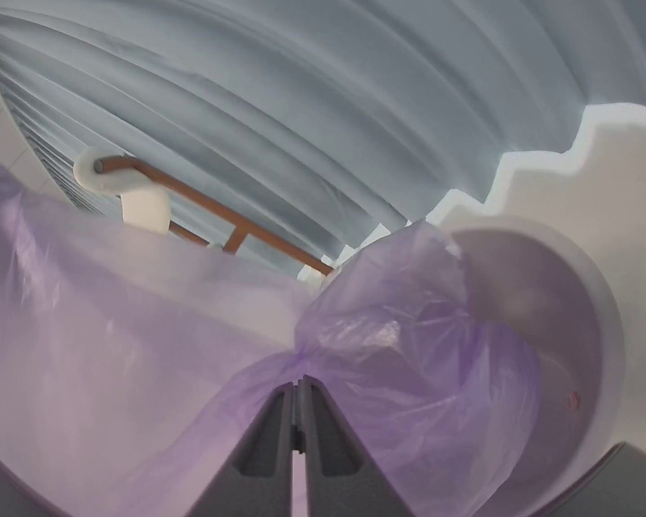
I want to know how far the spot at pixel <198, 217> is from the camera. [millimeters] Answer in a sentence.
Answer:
I'd say 1063 mm.
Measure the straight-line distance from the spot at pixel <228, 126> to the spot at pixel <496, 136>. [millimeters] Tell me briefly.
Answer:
Around 663 mm.
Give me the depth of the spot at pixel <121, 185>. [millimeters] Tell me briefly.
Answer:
340 mm from the camera.
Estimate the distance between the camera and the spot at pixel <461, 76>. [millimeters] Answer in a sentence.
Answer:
The depth is 332 mm.
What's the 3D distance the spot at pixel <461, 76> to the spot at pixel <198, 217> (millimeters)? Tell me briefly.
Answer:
Roughly 1147 mm.
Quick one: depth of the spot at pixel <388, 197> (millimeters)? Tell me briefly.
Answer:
About 566 mm.
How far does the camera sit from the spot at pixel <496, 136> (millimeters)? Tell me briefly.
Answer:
Somewhere near 402 mm.
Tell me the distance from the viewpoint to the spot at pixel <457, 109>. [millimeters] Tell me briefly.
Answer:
Looks like 382 mm.
